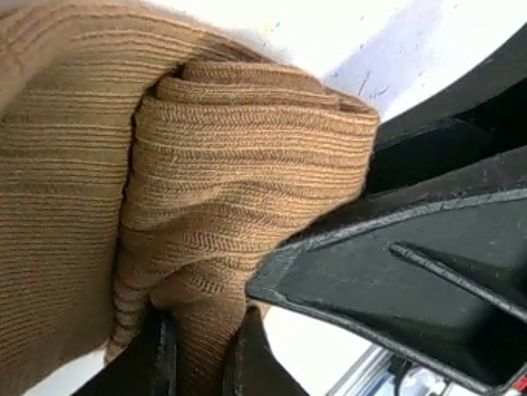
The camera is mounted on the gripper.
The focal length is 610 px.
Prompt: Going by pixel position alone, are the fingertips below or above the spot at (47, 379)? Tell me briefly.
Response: In the picture, the fingertips are above the spot at (47, 379).

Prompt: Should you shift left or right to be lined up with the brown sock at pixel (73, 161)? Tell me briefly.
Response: Left, as far as I can tell.

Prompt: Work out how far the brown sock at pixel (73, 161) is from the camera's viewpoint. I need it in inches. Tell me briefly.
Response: Depth: 4.2 in.

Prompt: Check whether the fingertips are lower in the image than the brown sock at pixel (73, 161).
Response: Yes.

